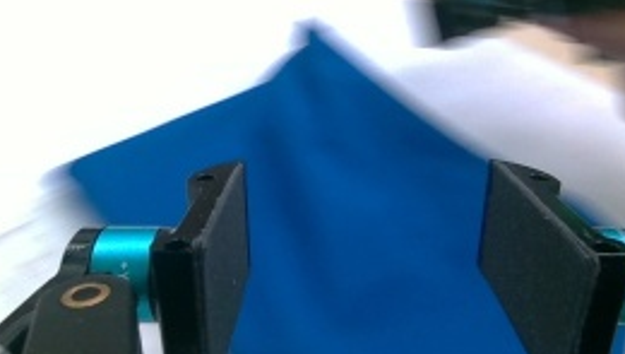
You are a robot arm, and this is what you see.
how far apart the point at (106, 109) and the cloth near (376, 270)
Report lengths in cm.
16.5
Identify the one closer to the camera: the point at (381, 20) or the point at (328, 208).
point at (328, 208)
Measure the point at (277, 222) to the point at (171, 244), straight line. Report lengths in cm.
15.6
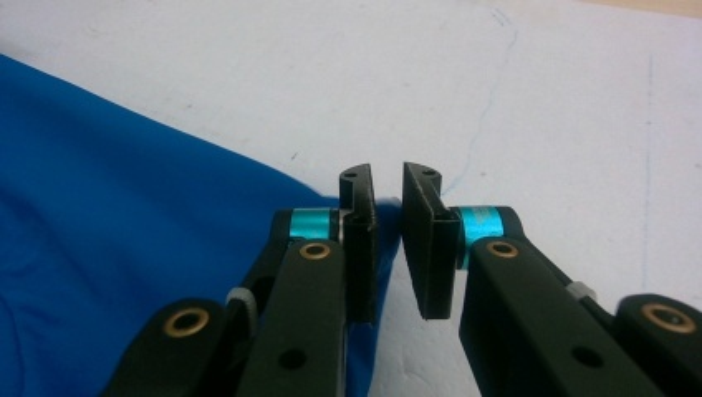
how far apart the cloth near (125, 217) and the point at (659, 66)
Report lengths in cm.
27.4
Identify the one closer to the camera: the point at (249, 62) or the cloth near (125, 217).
cloth near (125, 217)
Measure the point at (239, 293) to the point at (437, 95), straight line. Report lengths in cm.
15.9
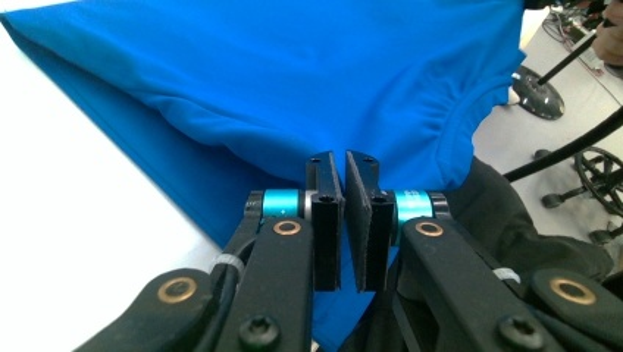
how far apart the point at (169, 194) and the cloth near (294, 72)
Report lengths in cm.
10.8
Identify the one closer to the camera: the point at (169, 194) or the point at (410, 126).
point at (169, 194)
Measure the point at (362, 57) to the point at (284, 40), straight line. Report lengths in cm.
5.5
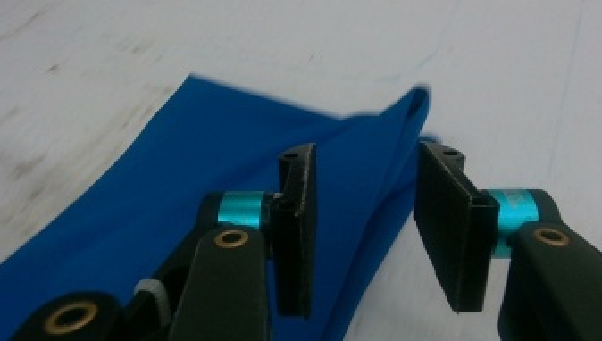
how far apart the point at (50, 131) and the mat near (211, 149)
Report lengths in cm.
13.8
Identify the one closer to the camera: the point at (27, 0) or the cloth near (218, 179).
cloth near (218, 179)
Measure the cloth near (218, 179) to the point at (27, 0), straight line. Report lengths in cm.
41.0
